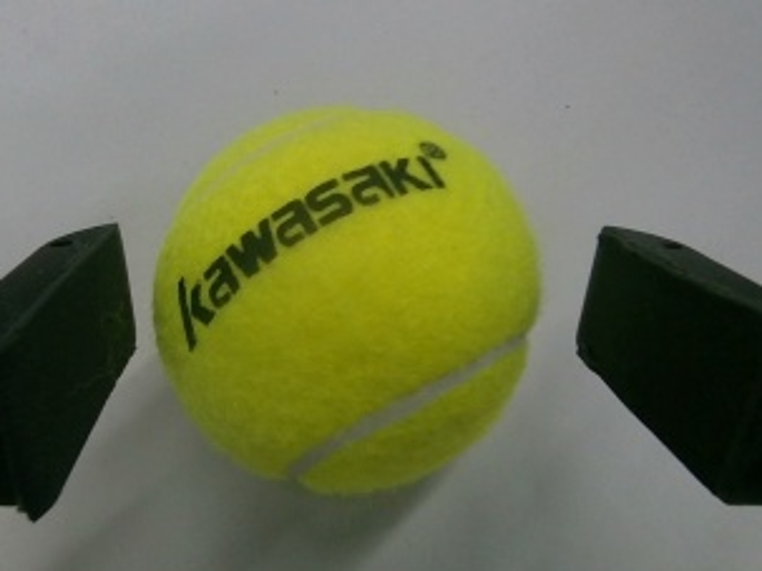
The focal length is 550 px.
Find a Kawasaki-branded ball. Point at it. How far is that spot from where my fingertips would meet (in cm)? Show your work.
Where the fingertips would meet: pixel (345, 278), depth ≈ 10.8 cm
Kawasaki-branded ball: pixel (350, 295), depth ≈ 6.9 cm
Forward = object depth - fingertip depth = 6.9 - 10.8 = -3.9 cm
Right of the fingertips ≈ -0.1 cm
Down from the fingertips ≈ 0.4 cm
Total distance = √(forward² + right² + down²) = √((-3.9)² + (-0.1)² + 0.4²) = 3.9 cm
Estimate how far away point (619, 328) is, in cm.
9.1
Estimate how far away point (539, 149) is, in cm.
15.3
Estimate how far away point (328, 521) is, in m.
0.116
